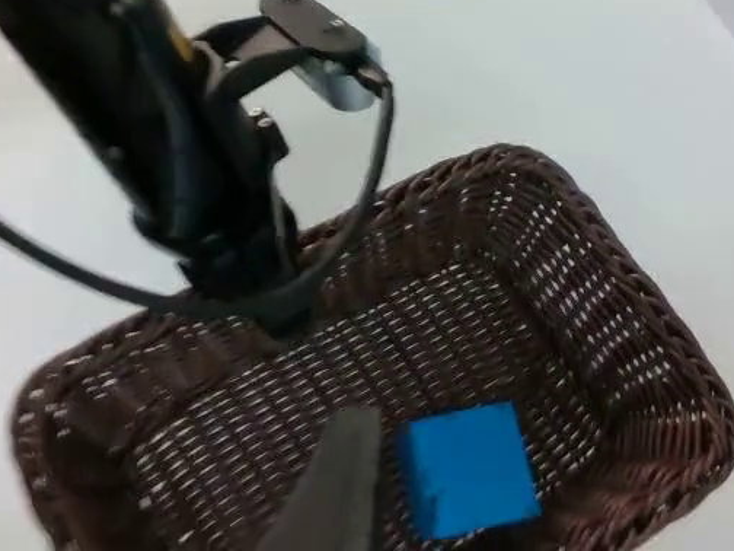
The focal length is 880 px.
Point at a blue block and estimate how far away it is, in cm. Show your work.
Location: (463, 456)
Opposite edges: (405, 486), (526, 457)
Span in pixels = √((526 - 405)² + (486 - 457)²) = 124 px
Actual span ≈ 6.5 cm
Depth = focal length × actual span / span in pixels = 880 × 6.5 / 124 = 46.1 cm
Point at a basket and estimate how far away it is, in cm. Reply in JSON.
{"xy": [490, 287], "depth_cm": 55.9}
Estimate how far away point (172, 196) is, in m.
0.356
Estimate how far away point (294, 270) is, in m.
0.393
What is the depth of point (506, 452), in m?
0.459
